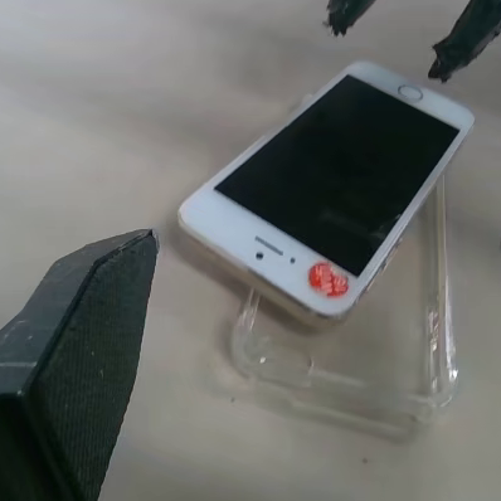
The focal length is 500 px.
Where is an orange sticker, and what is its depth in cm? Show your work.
Position in the image: (330, 282)
Edges: (311, 268), (344, 293)
Size in the image = sqrt((344 - 311)^2 + (293 - 268)^2) = 41 px
Physical size: about 1.2 cm
Depth = focal length * physical size / size in the image = 500 * 1.2 / 41 = 14.6 cm
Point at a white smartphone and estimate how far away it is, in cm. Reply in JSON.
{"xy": [310, 212], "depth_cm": 15.6}
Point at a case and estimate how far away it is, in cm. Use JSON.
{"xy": [378, 373], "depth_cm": 13.4}
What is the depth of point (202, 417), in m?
0.117
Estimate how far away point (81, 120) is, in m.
0.176
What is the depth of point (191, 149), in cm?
17.7
